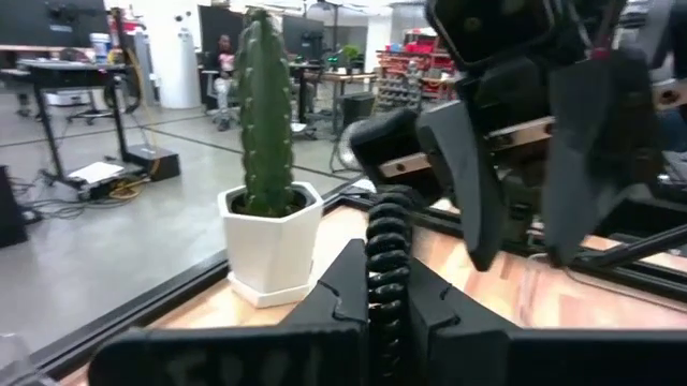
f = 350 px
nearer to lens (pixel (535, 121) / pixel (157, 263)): pixel (535, 121)
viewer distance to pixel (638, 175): 0.142 metres
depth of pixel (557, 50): 0.165 metres
